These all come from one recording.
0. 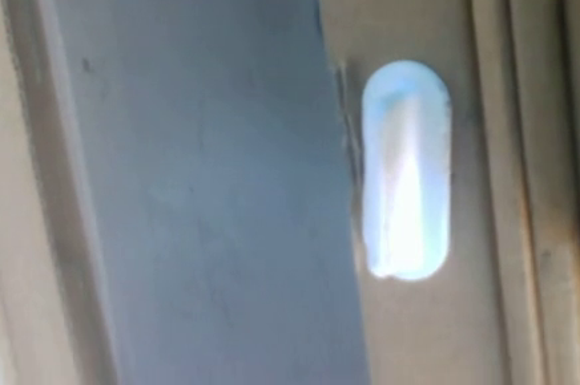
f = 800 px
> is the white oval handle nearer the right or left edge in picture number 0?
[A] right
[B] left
[A] right
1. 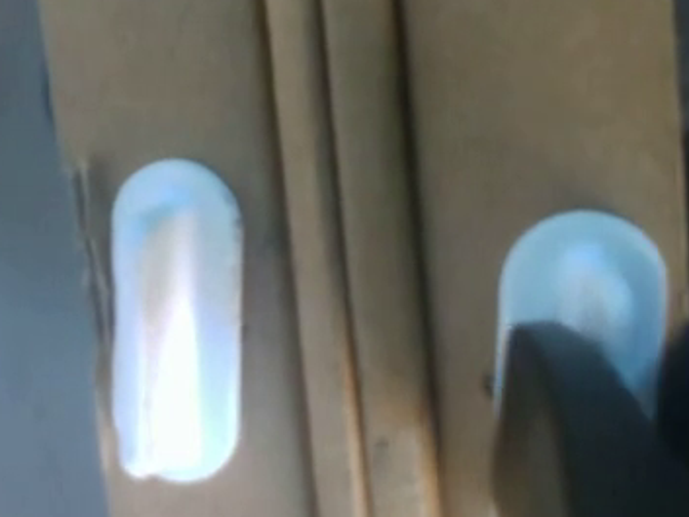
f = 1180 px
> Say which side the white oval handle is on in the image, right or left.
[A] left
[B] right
[A] left
